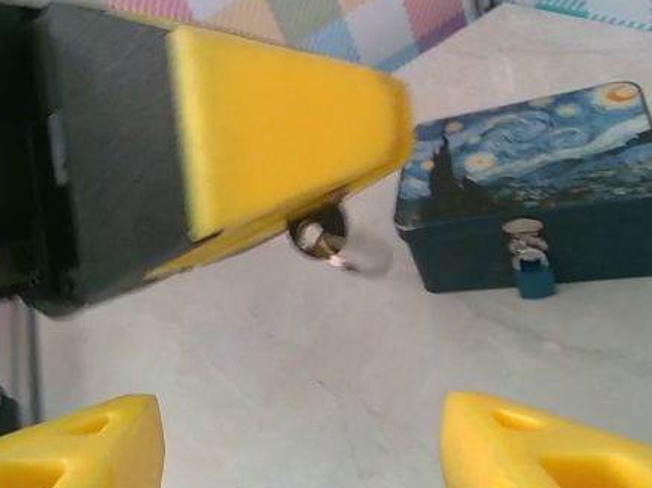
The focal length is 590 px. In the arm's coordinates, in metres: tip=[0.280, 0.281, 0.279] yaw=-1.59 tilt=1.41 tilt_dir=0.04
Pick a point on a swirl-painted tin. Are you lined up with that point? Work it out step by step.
Swirl-painted tin: at (538, 164)
Going straight down, the gripper lands: below the picture
Gap right in the picture ≈ 0.108 m
Gap up in the picture ≈ 0.287 m
Picture right, in the arm's axes = (cos(yaw), sin(yaw)) = (cos(-1.59), sin(-1.59)) = (-0.019, -1.000)
Picture up, in the arm's axes = (-sin(yaw), cos(yaw)) = (1.000, -0.019)
Move = gap right × picture right + gap up × picture up = 0.108 × (-0.019, -1.000) + 0.287 × (1.000, -0.019) = (0.285, -0.113) m
Target = tip + move = (0.280, 0.281) + (0.285, -0.113) = (0.565, 0.168) m
Length of the move = √(0.285² + (-0.113)²) = 0.307 m
Lined up (within 0.02 m)? 0.307 ≥ 0.02, so no
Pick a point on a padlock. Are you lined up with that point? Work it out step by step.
Padlock: at (533, 277)
Going straight down, the gripper lands: below the picture
Gap right in the picture ≈ 0.080 m
Gap up in the picture ≈ 0.239 m
Picture right, in the arm's axes = (cos(yaw), sin(yaw)) = (cos(-1.59), sin(-1.59)) = (-0.019, -1.000)
Picture up, in the arm's axes = (-sin(yaw), cos(yaw)) = (1.000, -0.019)
Move = gap right × picture right + gap up × picture up = 0.080 × (-0.019, -1.000) + 0.239 × (1.000, -0.019) = (0.237, -0.085) m
Target = tip + move = (0.280, 0.281) + (0.237, -0.085) = (0.517, 0.196) m
Length of the move = √(0.237² + (-0.085)²) = 0.252 m
Lined up (within 0.02 m)? 0.252 ≥ 0.02, so no
